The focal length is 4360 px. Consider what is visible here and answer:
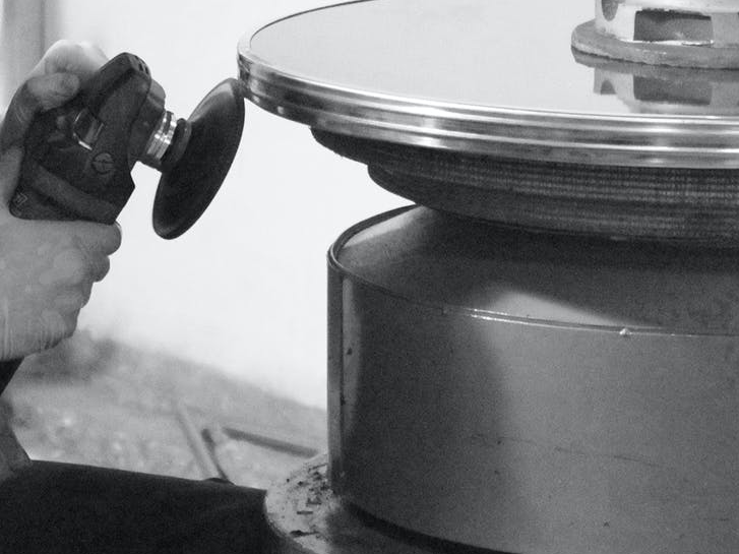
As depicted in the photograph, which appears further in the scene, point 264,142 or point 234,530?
point 264,142

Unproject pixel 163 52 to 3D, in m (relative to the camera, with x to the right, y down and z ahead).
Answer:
(-0.33, -0.36, 6.96)

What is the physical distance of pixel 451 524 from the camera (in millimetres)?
2612

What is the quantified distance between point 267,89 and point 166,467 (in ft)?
13.1

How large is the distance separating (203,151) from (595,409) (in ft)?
2.03

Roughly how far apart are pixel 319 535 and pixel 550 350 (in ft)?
1.02

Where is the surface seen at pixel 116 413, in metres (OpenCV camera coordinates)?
(-0.41, 0.22, 7.08)

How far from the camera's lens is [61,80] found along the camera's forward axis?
3.03 metres

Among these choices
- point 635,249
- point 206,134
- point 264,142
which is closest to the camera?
point 635,249

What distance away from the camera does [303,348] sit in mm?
6675

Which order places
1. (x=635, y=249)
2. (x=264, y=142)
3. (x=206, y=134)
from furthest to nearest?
(x=264, y=142) → (x=206, y=134) → (x=635, y=249)

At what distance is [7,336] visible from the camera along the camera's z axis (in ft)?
9.32

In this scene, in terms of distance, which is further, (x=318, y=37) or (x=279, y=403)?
(x=279, y=403)

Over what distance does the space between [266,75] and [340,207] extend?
12.1 ft

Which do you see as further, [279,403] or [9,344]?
[279,403]

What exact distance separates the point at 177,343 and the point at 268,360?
0.39 metres

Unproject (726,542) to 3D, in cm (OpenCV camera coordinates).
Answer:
(20, 15, 248)

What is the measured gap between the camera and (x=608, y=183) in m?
2.44

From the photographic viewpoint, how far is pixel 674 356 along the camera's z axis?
245cm

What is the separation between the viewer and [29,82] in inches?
119

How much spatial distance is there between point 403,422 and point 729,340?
29 cm

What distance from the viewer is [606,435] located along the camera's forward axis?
2484 mm

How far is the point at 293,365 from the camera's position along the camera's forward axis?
673 centimetres
